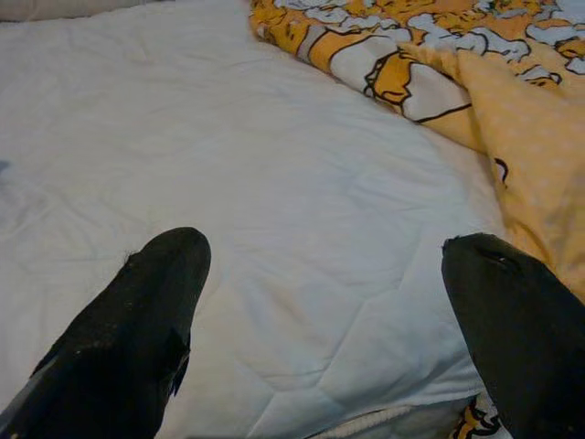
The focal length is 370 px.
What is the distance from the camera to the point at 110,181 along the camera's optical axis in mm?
467

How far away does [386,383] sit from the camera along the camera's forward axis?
0.331 m

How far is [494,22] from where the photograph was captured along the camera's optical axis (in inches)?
30.44

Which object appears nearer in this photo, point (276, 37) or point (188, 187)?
point (188, 187)

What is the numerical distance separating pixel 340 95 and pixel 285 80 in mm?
108

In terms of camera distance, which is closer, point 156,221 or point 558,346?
point 558,346

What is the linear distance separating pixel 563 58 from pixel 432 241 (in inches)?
19.41

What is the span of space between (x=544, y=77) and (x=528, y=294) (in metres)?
0.626

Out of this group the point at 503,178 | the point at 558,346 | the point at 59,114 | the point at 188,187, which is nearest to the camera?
the point at 558,346

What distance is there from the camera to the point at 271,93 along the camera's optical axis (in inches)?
24.01

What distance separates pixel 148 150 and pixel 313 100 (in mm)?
260

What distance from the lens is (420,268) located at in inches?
14.31

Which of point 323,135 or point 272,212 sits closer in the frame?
point 272,212

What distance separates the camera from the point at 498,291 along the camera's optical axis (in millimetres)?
76

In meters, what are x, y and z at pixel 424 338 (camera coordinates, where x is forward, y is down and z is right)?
(0.338, 0.106, 0.116)

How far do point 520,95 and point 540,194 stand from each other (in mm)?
140

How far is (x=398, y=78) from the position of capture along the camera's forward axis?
0.564 metres

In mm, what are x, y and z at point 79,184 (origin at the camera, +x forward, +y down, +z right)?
(464, -47, -272)

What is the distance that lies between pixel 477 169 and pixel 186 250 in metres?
0.437

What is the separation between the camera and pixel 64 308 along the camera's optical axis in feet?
1.110

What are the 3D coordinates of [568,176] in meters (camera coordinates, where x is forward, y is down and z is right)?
(0.370, -0.046, 0.269)

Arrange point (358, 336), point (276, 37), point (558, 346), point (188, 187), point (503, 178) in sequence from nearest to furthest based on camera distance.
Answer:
point (558, 346)
point (358, 336)
point (503, 178)
point (188, 187)
point (276, 37)

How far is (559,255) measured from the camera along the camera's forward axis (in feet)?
1.158
